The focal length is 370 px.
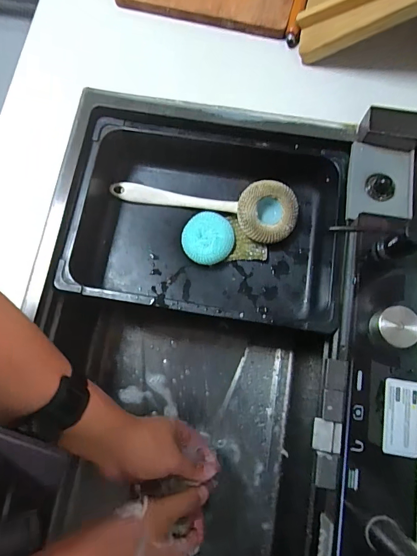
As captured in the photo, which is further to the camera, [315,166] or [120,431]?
[315,166]

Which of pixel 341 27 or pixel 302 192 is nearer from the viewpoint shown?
pixel 341 27

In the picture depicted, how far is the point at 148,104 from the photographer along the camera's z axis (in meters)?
0.499

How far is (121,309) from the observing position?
2.031 ft

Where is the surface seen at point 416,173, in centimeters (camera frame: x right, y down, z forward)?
(25.4, -12.7, 45.4)

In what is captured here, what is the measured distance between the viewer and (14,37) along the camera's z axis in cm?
150.9

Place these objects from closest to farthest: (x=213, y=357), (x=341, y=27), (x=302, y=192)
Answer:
(x=341, y=27), (x=302, y=192), (x=213, y=357)

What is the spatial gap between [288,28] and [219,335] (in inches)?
18.05

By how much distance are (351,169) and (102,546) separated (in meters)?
0.492

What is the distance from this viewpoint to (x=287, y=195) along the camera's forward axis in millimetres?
522

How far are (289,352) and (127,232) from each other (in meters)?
0.324

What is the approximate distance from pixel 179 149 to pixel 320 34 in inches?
9.15

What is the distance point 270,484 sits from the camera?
564 mm

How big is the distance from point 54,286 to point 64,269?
2.5cm

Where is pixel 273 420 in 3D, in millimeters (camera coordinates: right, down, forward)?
(102, 225, 588)

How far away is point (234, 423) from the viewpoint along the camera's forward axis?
59.5 cm

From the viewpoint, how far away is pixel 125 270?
1.798 ft

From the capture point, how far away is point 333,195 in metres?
0.537

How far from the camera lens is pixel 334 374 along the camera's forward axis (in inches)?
15.13

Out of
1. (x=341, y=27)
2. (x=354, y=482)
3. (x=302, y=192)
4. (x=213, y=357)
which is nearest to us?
(x=354, y=482)

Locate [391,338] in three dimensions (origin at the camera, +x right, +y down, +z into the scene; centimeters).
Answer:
(17.7, 5.9, 36.1)

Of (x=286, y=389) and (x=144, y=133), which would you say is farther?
(x=286, y=389)

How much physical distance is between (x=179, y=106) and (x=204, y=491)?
488 mm
